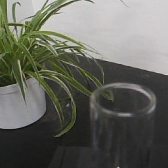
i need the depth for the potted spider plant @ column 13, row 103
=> 786 mm
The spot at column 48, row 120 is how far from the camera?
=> 836 mm
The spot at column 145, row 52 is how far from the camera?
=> 971 mm
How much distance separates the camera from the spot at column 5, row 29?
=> 804 mm
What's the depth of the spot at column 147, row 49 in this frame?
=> 961 mm
